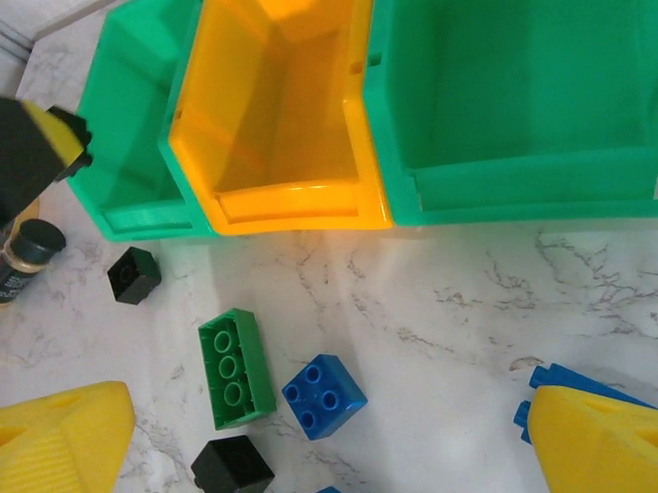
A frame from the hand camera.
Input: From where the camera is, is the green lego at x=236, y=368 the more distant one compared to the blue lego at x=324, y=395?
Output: Yep.
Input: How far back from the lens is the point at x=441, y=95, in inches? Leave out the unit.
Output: 9.4
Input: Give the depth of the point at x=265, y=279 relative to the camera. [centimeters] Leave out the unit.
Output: 27.2
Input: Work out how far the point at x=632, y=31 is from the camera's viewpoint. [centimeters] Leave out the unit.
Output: 19.8
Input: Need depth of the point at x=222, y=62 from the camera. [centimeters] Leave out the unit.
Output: 25.4
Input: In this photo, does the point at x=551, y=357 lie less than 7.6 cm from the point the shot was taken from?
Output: Nope.
